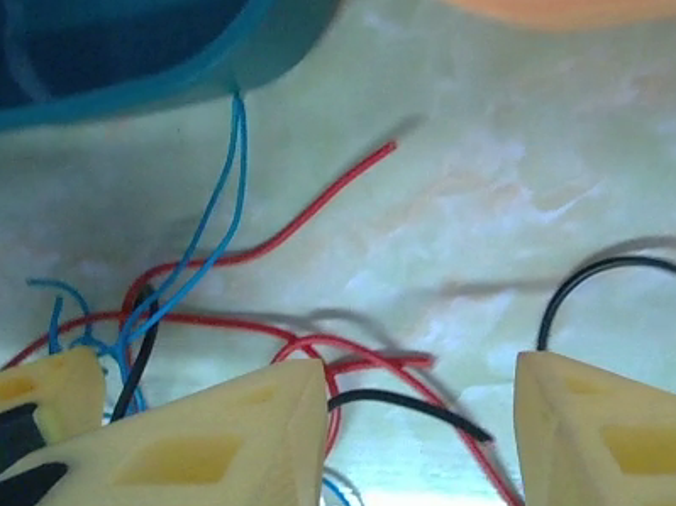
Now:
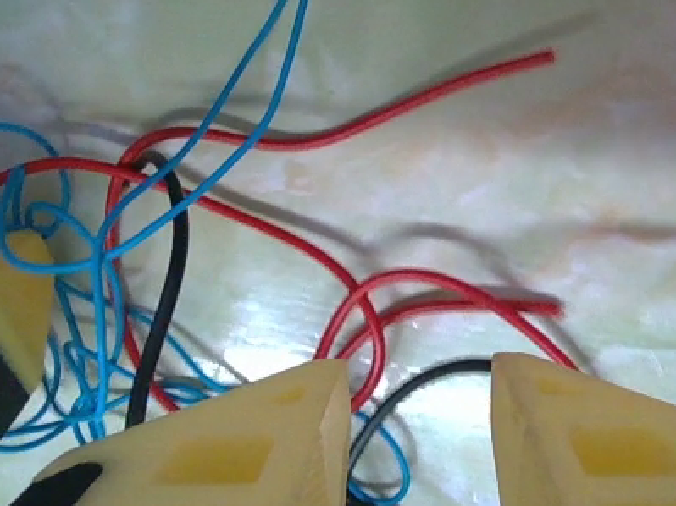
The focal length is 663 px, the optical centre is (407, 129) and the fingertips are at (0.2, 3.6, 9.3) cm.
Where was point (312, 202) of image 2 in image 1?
[242, 301]
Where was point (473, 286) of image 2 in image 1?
[367, 350]
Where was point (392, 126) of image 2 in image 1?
[294, 236]
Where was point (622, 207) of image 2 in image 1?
[459, 275]
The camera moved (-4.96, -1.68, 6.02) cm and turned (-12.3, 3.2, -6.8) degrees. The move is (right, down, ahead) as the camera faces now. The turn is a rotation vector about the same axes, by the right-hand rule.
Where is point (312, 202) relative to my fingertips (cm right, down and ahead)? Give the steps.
Match in image 1: (242, 301)
Lens distortion: small
Corrected for the turn = (242, 301) rotated by (12.3, -3.2, 6.8) degrees = (197, 134)
Shift in x = 197 - 312 = -115 px
Pixels from centre = 197 - 407 = -210 px
Depth = (focal length * move right - pixels from centre * move ahead) / shift = (663 * (-4.96) - (-210) * 6.02) / (-115) = (-3288.48 - (-1264.2)) / (-115) = -2024.28 / (-115) = 17.6 cm
Right of the camera = (x - centre x) * depth / focal length = (312 - 407) * 17.6 / 663 = -2.5 cm
Down from the camera = (y - centre y) * depth / focal length = (202 - 129) * 17.6 / 663 = 1.9 cm
From the fingertips = (right, down, depth) - fingertips = (-2.5, 1.9, 17.6) - (0.2, 3.6, 9.3) = (-2.7, -1.7, 8.3) cm
Would closing now pinch that exact spot? no
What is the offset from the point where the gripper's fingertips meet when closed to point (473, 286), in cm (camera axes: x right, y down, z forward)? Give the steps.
Match in image 1: (367, 350)
Lens distortion: small
Corrected for the turn = (367, 350) rotated by (12.3, -3.2, 6.8) degrees = (316, 193)
Shift in x = 316 - 473 = -157 px
Pixels from centre = 316 - 407 = -91 px
Depth = (focal length * move right - pixels from centre * move ahead) / shift = (663 * (-4.96) - (-91) * 6.02) / (-157) = (-3288.48 - (-547.82)) / (-157) = -2740.66 / (-157) = 17.5 cm
Right of the camera = (x - centre x) * depth / focal length = (473 - 407) * 17.5 / 663 = 1.7 cm
Down from the camera = (y - centre y) * depth / focal length = (286 - 129) * 17.5 / 663 = 4.1 cm
From the fingertips = (right, down, depth) - fingertips = (1.7, 4.1, 17.5) - (0.2, 3.6, 9.3) = (1.5, 0.5, 8.2) cm
Would closing now pinch that exact spot? no
